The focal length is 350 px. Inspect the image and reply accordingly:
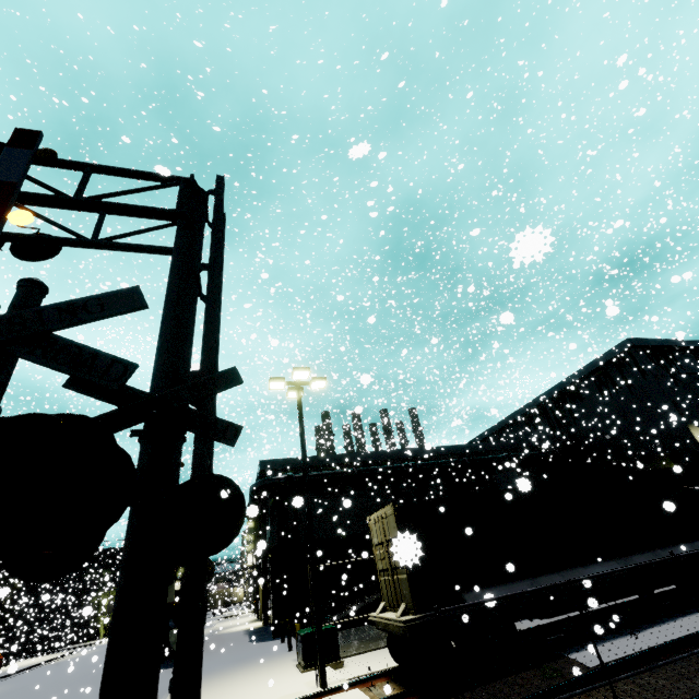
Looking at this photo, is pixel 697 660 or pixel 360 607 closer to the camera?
pixel 697 660

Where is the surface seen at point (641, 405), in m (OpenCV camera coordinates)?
(24.86, 4.79, 29.73)

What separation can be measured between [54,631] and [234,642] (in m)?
44.8

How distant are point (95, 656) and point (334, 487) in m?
18.0

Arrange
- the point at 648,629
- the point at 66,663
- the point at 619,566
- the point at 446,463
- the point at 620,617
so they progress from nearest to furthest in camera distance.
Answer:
the point at 648,629
the point at 619,566
the point at 620,617
the point at 446,463
the point at 66,663

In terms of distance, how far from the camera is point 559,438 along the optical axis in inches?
1362

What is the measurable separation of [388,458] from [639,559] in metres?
19.0

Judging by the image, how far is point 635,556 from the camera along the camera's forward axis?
11.0 meters

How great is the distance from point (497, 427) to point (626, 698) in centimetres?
4114

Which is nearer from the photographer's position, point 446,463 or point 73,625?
point 446,463

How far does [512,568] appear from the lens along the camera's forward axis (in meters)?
8.01

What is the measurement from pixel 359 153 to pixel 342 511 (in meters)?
27.8

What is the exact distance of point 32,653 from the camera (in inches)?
1908

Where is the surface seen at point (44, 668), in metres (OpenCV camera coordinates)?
(-26.30, 27.52, 30.11)

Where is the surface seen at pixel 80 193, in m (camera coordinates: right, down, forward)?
(-4.05, -2.34, 5.26)

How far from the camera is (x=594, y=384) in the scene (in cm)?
3369

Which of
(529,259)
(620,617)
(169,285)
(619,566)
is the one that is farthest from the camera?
(620,617)

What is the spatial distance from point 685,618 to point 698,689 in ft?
18.9

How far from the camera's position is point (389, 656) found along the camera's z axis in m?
12.7

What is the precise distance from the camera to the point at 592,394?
3388 centimetres

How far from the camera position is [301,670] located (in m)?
12.1

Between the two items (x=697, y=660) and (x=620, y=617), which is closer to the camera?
(x=697, y=660)

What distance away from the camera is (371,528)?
38.8 feet
